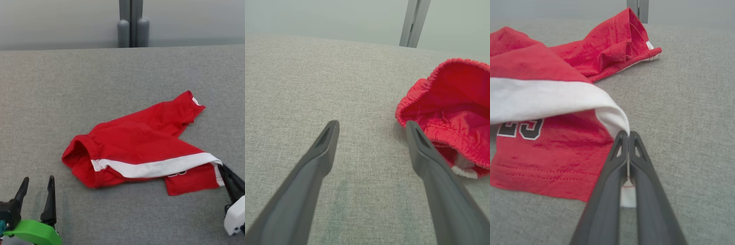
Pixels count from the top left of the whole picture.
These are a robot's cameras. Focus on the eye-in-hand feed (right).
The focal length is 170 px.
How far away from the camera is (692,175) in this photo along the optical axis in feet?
0.384

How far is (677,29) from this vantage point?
27.4 centimetres

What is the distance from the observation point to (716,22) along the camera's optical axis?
0.508 m

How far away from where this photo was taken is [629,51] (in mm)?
188

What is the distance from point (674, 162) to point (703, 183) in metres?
0.024

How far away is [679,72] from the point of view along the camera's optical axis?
0.618 feet

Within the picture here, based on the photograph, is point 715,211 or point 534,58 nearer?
point 715,211

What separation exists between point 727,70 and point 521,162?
226mm

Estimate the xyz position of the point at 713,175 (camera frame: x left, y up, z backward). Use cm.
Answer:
(-7.2, -3.8, -11.5)

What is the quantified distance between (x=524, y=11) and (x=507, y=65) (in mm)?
786

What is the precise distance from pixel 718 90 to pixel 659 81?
0.201ft

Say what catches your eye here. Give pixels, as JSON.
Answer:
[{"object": "garment", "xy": [611, 115]}]

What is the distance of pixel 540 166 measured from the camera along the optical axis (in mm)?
124

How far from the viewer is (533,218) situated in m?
0.114

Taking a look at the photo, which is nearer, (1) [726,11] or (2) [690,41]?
(2) [690,41]

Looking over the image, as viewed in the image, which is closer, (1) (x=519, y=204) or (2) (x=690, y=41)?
(1) (x=519, y=204)

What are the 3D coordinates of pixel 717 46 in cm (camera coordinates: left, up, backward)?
(-14.9, 10.7, -22.5)

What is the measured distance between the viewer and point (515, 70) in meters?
0.128
